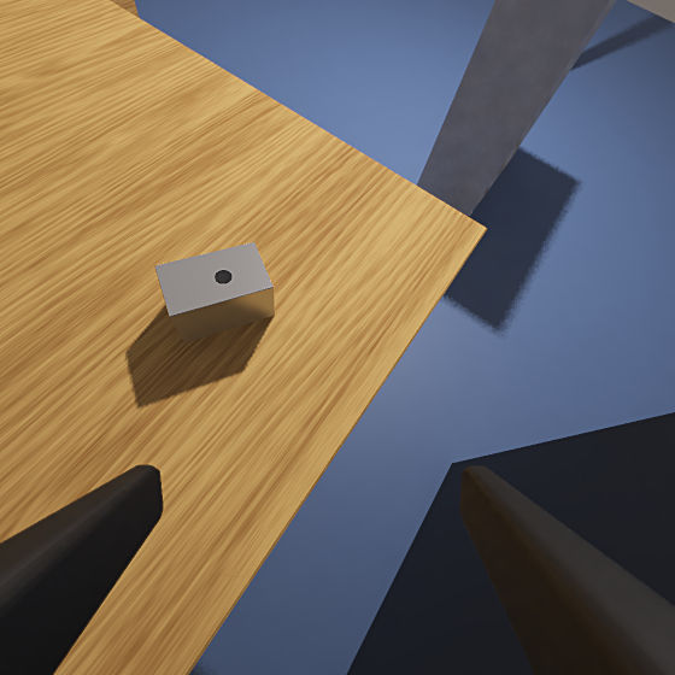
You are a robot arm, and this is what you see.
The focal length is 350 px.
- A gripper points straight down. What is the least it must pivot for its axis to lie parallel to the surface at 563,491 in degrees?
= 0
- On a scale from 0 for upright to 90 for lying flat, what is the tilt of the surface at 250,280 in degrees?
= 90
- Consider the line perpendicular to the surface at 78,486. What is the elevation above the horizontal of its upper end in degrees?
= 90
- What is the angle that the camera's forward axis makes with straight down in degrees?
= 26
